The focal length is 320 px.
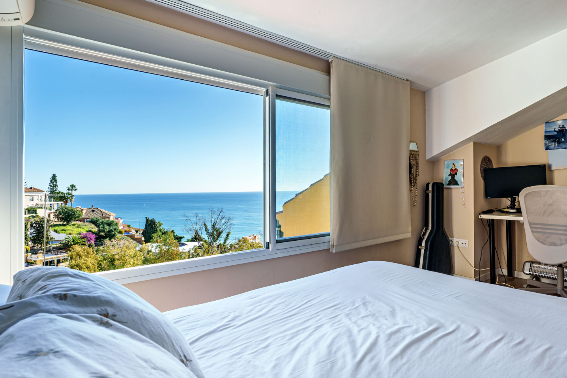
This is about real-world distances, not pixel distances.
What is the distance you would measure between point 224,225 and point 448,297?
181cm

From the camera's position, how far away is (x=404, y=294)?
1375 mm

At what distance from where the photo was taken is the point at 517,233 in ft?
12.1

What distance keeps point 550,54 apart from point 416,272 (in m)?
2.50

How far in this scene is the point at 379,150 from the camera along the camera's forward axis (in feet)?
10.7

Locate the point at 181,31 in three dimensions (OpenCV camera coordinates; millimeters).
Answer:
(-682, -1072, 2369)

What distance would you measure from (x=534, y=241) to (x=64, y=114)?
3.86m

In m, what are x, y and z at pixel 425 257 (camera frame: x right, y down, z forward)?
(1.70, 0.83, 3.60)

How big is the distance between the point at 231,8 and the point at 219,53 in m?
0.32

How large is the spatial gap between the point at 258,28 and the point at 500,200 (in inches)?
136

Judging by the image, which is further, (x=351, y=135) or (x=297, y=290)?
(x=351, y=135)

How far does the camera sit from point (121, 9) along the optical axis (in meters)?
2.21

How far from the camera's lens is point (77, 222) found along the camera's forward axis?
2.10 metres

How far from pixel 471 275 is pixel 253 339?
11.4 ft

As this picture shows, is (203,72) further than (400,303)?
Yes

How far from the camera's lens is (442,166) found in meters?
3.84

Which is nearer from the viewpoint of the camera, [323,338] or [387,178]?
[323,338]

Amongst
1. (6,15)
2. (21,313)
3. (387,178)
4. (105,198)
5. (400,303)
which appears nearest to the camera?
(21,313)

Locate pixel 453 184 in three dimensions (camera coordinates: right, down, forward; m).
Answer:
(2.09, -0.05, 3.72)

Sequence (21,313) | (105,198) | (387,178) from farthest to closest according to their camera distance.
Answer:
(387,178), (105,198), (21,313)

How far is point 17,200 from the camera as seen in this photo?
1.88m

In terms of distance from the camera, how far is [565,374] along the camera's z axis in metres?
0.70

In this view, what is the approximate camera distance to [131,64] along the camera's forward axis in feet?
7.54
